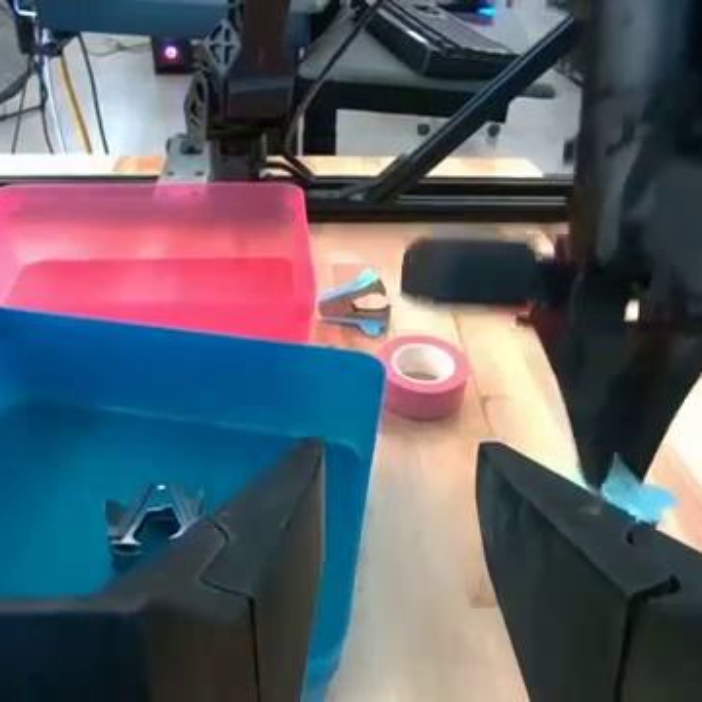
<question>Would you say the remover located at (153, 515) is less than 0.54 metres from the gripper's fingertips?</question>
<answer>Yes</answer>
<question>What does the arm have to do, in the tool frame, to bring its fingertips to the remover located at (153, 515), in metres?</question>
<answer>Measured from the fingertips in the gripper frame, the remover located at (153, 515) lies 0.110 metres to the left, 0.134 metres down and 0.182 metres forward.</answer>
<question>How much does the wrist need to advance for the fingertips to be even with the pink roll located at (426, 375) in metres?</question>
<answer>Estimated 0.325 metres.</answer>
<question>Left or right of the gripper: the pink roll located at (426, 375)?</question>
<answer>I'd say right.</answer>
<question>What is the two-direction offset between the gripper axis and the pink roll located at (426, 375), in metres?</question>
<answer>Move 0.047 metres to the right and 0.111 metres down.</answer>
